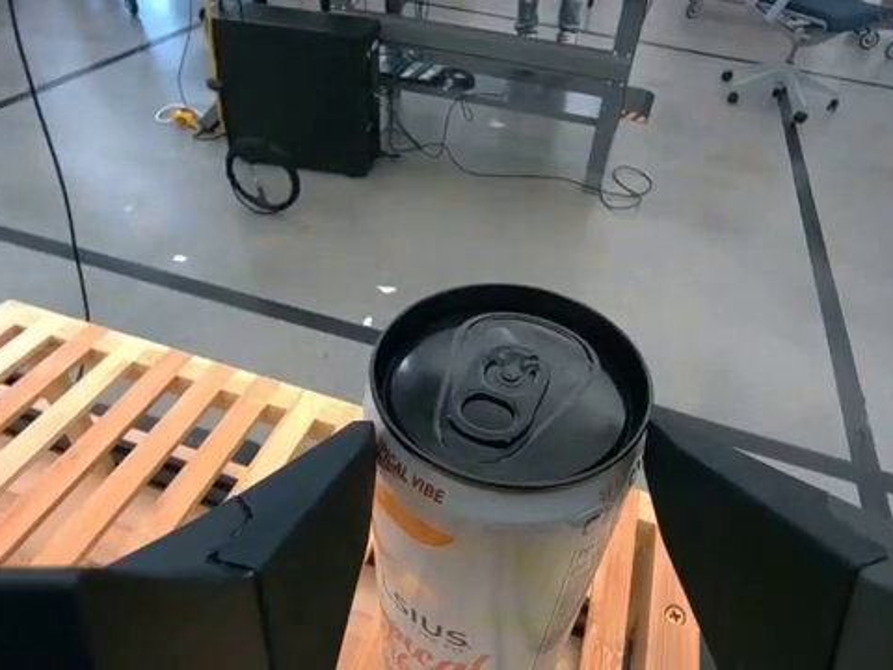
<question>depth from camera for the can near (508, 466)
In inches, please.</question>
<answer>Around 4.2 inches.</answer>
